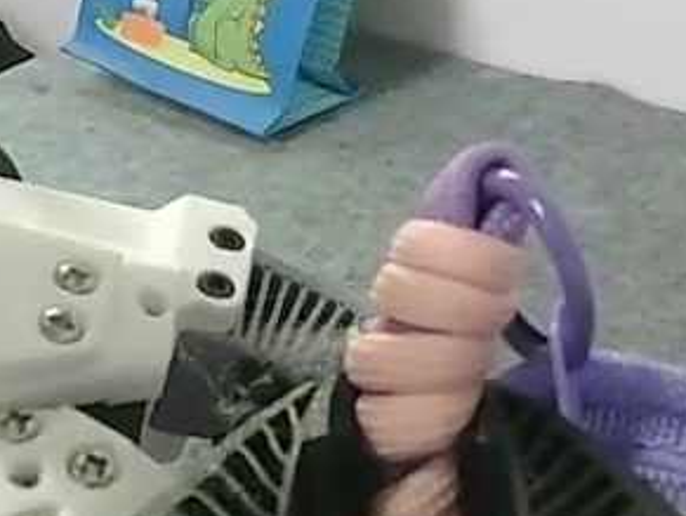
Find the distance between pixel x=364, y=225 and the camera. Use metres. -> 0.534 metres
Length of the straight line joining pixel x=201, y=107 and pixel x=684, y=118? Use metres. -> 0.279 metres
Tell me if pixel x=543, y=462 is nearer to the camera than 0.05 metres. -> No
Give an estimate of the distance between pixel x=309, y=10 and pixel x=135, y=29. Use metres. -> 0.132 metres
